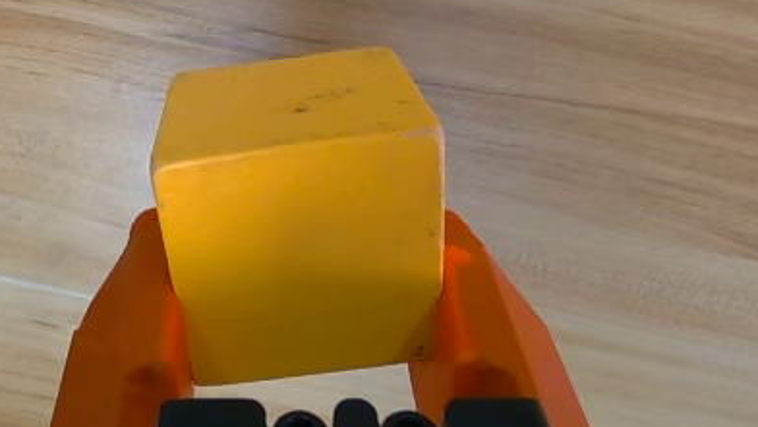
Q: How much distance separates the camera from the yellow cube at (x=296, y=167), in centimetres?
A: The depth is 11.0 cm.
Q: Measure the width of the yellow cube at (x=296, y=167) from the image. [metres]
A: Around 0.042 m across.
